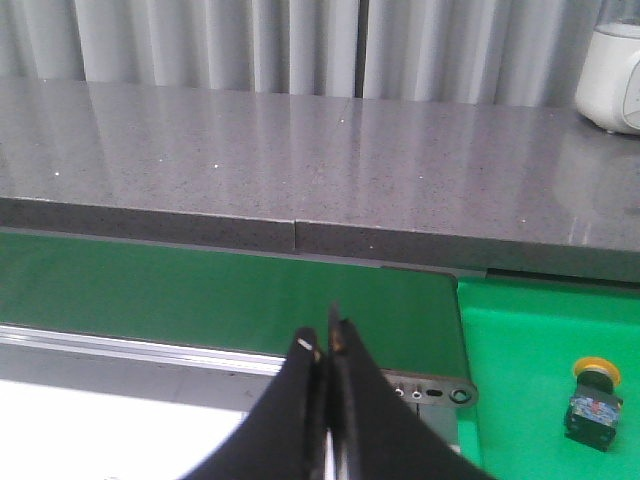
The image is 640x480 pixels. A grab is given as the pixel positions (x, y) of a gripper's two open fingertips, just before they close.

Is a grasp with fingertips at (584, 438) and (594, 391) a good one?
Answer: No

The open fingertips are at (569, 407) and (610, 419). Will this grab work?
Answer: No

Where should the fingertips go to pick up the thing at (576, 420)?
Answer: [[556, 397], [627, 423]]

